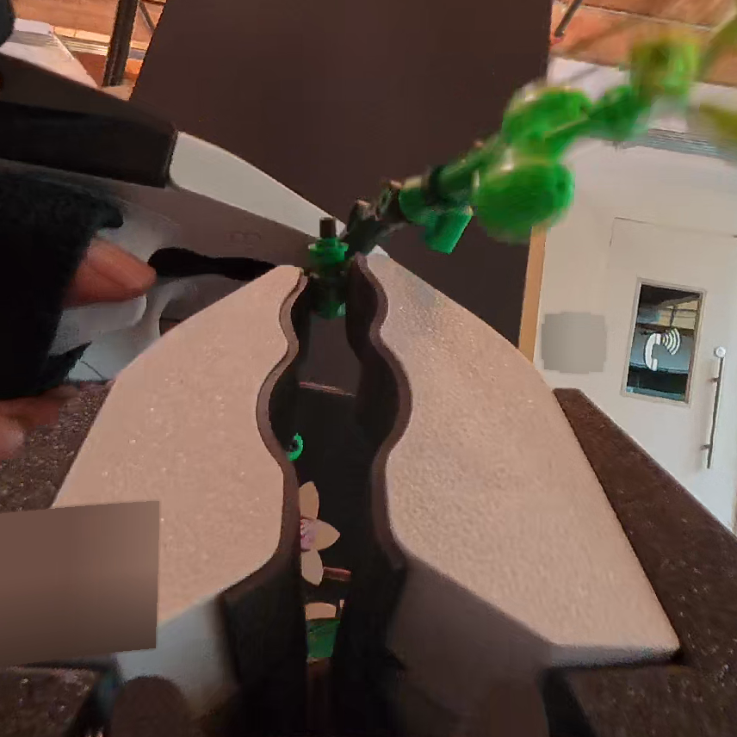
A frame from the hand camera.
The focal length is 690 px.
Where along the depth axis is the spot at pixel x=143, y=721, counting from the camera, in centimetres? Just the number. 6
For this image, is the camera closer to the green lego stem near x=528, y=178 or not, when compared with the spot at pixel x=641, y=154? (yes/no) Yes.
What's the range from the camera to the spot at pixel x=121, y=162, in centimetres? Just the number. 13
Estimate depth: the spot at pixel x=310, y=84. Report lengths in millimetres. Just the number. 476
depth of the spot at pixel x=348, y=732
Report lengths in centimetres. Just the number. 29
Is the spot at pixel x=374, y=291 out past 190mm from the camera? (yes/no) No.
